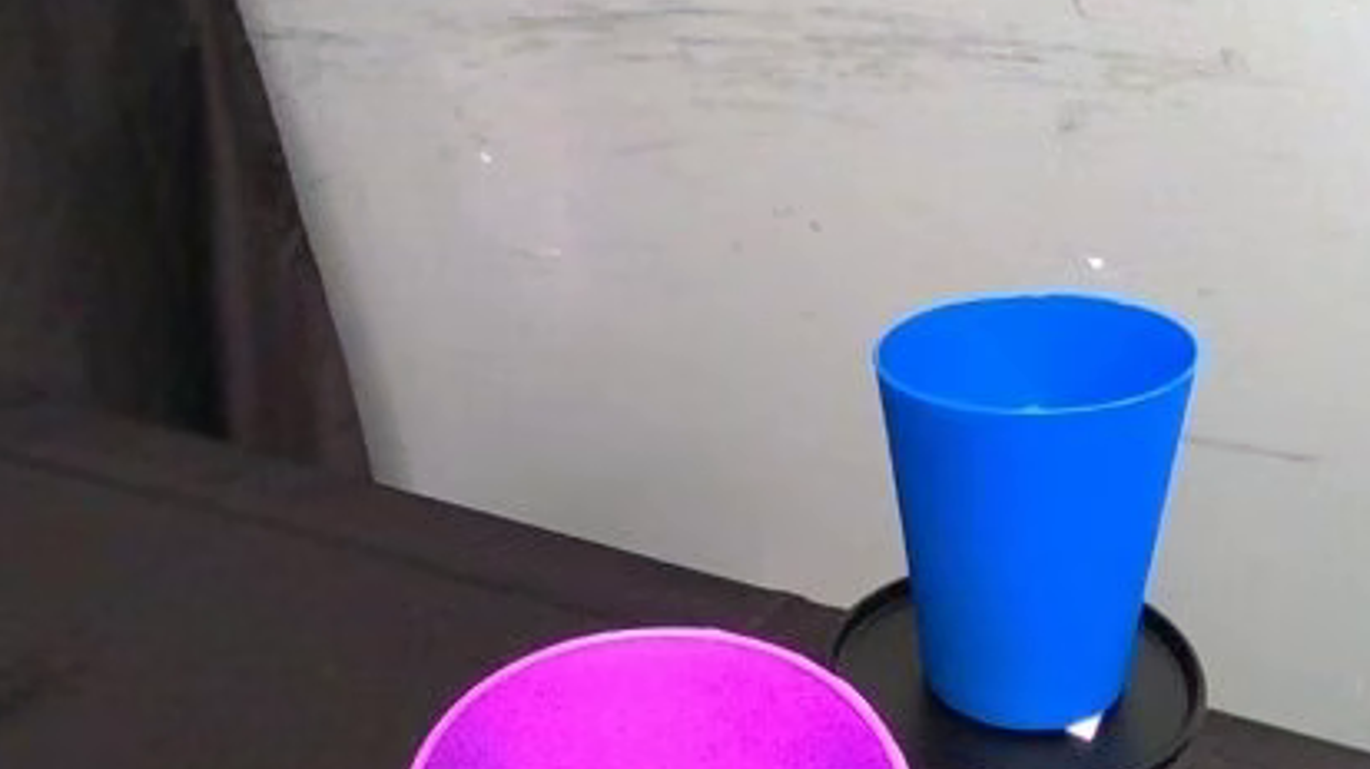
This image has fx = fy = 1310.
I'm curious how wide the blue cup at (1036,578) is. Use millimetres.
Looks like 51mm.
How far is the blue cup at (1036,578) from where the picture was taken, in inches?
Close to 10.2in.
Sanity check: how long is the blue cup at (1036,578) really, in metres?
0.095m.
